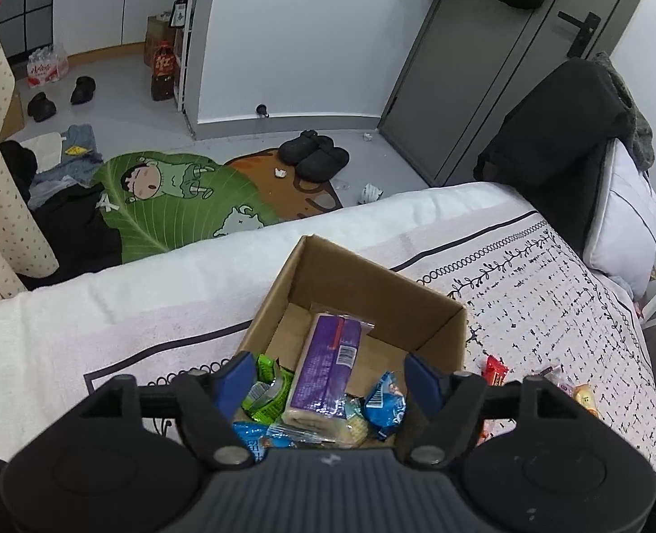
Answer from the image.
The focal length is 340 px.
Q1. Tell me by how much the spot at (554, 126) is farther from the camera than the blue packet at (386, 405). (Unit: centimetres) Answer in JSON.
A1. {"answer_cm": 23.6}

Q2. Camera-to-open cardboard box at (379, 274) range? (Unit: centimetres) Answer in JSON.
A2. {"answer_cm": 27.5}

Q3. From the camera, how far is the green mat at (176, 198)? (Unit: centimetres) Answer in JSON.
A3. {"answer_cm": 95.8}

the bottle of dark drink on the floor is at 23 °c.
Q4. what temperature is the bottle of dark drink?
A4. the bottle of dark drink is at 23 °c.

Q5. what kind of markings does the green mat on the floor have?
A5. it has leaf-like vein lines with cartoon characters printed on it.

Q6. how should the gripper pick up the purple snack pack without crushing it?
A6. grip it gently by the sides and lift it straight up out of the box.

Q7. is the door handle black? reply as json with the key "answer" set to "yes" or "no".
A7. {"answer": "yes"}

